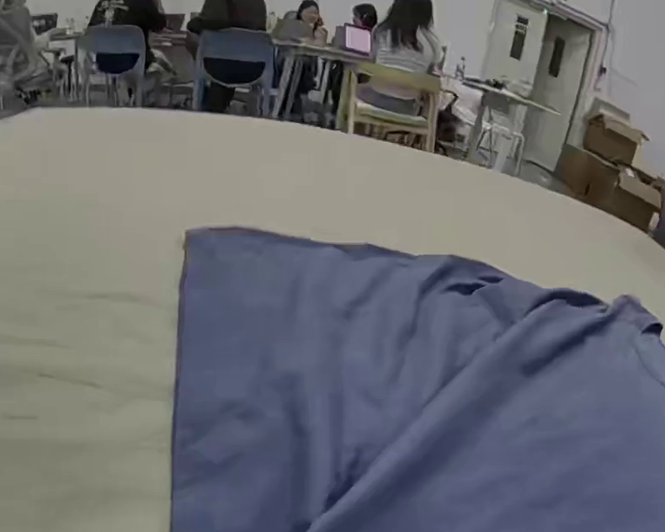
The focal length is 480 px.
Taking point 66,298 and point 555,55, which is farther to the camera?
point 555,55

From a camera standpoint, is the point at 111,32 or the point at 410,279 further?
the point at 111,32

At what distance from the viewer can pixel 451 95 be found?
15.314 feet

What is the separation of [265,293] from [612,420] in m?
0.355

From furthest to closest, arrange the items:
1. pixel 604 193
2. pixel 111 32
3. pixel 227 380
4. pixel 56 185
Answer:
pixel 604 193, pixel 111 32, pixel 56 185, pixel 227 380

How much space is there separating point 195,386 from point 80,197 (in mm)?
430

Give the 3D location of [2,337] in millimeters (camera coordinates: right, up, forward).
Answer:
(-259, -46, 313)

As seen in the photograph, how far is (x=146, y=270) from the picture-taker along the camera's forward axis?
447 millimetres

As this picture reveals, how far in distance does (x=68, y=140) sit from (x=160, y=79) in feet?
9.289

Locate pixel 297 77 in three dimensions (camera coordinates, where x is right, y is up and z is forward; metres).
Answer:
(-0.217, 1.608, 3.946)

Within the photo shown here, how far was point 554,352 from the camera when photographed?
47.3 centimetres

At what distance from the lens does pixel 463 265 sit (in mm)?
589

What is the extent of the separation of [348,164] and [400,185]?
0.133 meters

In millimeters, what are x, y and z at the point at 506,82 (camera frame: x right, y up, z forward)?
(1361, 1434, 3474)

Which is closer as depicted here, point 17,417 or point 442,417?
point 17,417

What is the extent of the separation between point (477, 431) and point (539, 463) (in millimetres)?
55

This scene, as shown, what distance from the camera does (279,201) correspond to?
2.298 feet

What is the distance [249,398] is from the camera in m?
0.312

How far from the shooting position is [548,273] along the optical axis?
0.713m

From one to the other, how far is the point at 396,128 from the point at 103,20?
6.715 ft

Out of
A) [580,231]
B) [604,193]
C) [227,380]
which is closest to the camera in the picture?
[227,380]

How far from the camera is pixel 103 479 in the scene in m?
0.228

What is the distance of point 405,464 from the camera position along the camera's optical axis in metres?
0.281
